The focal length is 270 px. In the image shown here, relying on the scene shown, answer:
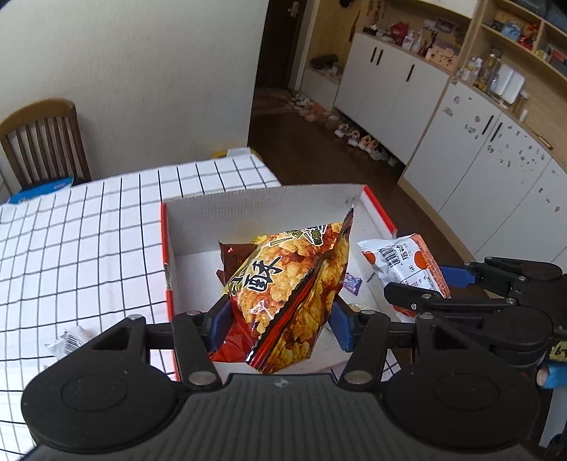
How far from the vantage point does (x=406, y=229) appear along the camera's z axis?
5.328 feet

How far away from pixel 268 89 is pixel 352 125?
110.3 cm

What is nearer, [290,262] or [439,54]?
[290,262]

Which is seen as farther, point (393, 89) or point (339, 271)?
point (393, 89)

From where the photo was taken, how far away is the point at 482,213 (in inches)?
52.21

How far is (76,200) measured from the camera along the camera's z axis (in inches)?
15.20

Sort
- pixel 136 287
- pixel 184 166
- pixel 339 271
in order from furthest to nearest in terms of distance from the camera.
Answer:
pixel 184 166, pixel 136 287, pixel 339 271

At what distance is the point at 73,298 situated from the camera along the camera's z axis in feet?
0.93

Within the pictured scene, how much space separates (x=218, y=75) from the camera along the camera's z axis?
963 millimetres

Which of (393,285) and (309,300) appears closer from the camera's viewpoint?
(309,300)

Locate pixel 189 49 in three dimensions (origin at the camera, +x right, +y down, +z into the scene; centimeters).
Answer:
(-36.2, -74.3, 81.6)

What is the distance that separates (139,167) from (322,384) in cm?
131.8

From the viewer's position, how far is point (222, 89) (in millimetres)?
1028

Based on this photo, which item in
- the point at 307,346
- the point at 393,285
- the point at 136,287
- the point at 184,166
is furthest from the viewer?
the point at 184,166

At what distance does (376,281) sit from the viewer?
1.214ft

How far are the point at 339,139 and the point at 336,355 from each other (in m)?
2.25

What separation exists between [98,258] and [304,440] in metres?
0.40

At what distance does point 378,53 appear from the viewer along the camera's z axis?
1.63 m

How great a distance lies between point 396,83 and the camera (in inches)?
63.32

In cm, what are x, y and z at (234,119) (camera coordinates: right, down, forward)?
(-22.4, -56.8, 118.0)

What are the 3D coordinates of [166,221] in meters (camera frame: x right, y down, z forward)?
(-0.127, -0.018, 0.277)

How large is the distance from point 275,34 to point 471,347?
3.03 metres

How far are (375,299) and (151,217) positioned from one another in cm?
37.4
